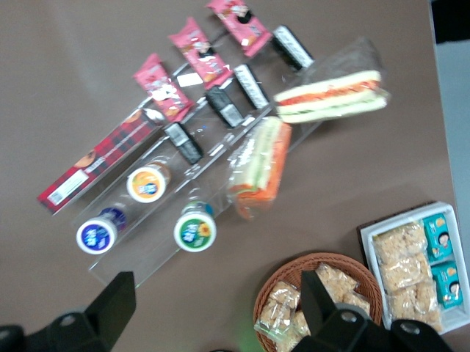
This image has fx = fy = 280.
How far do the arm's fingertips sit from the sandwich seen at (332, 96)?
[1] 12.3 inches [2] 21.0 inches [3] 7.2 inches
[1] 12.3 inches
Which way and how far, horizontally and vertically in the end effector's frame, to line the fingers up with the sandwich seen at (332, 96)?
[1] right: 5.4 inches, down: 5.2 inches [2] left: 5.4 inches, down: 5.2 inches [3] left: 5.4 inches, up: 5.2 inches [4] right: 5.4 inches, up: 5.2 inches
[4] right: 5.4 inches, up: 5.2 inches
